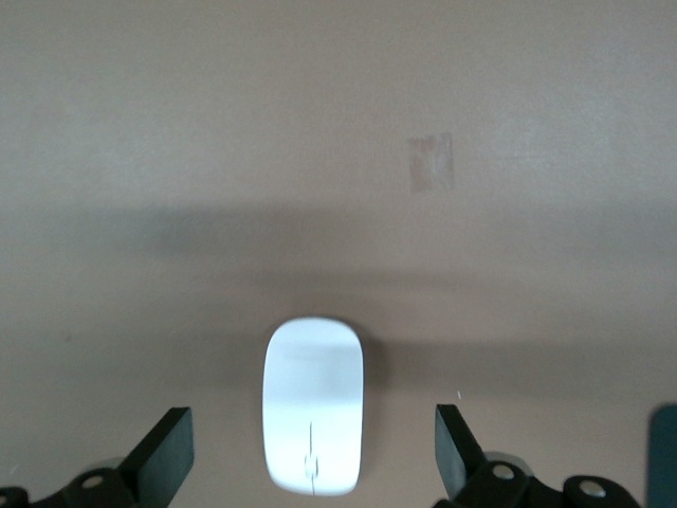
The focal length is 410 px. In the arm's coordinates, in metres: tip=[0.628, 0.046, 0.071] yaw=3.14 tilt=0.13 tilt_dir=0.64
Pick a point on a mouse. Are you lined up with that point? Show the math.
Mouse: pixel (313, 369)
Going straight down, the gripper lands at: (338, 342)
Error right in the image ~ -0.015 m
Error up in the image ~ -0.015 m
Image right, in the arm's axes = (cos(yaw), sin(yaw)) = (cos(3.14), sin(3.14)) = (-1.000, 0.002)
Image up, in the arm's axes = (-sin(yaw), cos(yaw)) = (-0.002, -1.000)
Move = error right * image right + error up * image up = -0.015 * (-1.000, 0.002) + (-0.015) * (-0.002, -1.000) = (0.015, 0.015) m
Goal = tip + move = (0.628, 0.046) + (0.015, 0.015) = (0.643, 0.061) m
Length of the move = sqrt(0.015**2 + 0.015**2) = 0.021 m
Lined up (within 0.02 m)? 0.021 >= 0.02, so no
